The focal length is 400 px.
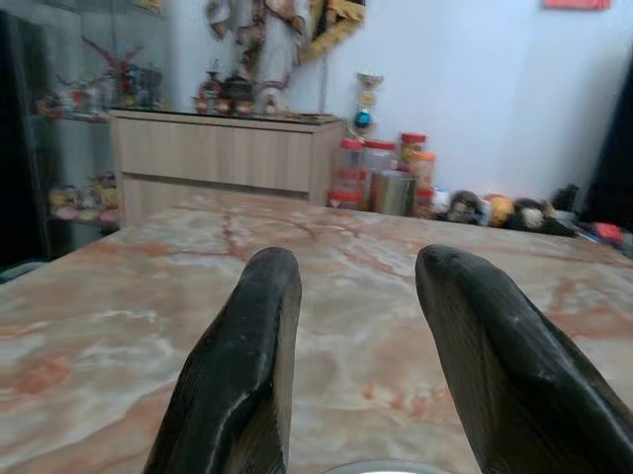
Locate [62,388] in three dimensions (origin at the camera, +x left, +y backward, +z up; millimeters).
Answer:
(198, -310, -122)

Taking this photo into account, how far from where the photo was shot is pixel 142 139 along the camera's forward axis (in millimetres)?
1066

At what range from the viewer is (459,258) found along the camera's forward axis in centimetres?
8.7

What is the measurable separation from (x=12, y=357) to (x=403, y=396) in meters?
0.34

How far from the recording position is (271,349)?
60 mm

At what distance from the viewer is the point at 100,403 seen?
299 mm

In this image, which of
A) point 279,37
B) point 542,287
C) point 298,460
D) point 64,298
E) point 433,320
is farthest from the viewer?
point 279,37

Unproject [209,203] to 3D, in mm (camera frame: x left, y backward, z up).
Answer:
(225, -842, 63)

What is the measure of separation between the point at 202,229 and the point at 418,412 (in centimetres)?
48.8

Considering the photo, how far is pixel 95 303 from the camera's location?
0.43 m

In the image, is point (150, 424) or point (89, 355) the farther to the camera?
point (89, 355)

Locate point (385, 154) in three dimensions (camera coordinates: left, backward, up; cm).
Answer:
(-22.3, -125.8, 25.1)

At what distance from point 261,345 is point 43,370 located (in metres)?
0.36

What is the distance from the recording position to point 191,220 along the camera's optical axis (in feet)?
2.41

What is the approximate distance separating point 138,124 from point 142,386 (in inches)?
35.66

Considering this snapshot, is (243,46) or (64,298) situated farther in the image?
(243,46)

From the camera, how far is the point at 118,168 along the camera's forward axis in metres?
1.11

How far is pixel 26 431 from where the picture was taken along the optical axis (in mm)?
272

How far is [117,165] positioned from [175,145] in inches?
7.68

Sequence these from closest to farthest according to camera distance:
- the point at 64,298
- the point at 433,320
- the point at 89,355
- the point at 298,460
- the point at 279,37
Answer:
the point at 433,320, the point at 298,460, the point at 89,355, the point at 64,298, the point at 279,37

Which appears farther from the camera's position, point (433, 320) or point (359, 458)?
point (359, 458)

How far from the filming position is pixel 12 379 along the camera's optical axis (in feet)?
1.04

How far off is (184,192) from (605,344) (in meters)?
0.98
